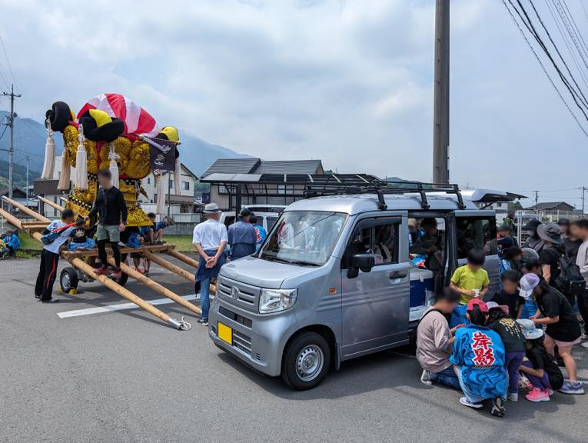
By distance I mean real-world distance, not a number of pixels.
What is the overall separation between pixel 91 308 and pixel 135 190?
2.89m

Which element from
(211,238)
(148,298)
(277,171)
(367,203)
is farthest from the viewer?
(277,171)

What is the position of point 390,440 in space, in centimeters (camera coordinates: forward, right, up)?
(325, 78, -176)

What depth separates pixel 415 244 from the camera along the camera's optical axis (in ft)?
21.1

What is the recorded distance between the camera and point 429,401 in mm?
3977

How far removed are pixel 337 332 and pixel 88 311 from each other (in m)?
5.03

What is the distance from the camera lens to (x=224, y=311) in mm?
4668

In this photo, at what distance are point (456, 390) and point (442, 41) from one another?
743 centimetres

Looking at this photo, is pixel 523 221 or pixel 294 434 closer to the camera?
pixel 294 434

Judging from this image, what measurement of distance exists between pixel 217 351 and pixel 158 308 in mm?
2826

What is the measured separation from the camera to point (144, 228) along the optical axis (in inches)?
366

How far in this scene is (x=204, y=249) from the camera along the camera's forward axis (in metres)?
6.39

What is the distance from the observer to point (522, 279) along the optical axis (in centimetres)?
444

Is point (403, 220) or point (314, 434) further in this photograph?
point (403, 220)

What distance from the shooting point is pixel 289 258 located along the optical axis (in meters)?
4.76

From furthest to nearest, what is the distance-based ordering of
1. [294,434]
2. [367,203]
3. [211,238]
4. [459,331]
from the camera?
[211,238] → [367,203] → [459,331] → [294,434]

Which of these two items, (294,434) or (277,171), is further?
(277,171)

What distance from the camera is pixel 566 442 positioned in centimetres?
330

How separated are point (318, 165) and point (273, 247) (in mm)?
31540

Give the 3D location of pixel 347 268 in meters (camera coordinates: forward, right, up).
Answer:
(4.39, 0.58, -0.51)

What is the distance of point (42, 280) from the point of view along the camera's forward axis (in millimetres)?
7703

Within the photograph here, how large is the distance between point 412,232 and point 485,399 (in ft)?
11.6

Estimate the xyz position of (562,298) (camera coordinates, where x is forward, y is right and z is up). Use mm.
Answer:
(4352, 2892, -833)
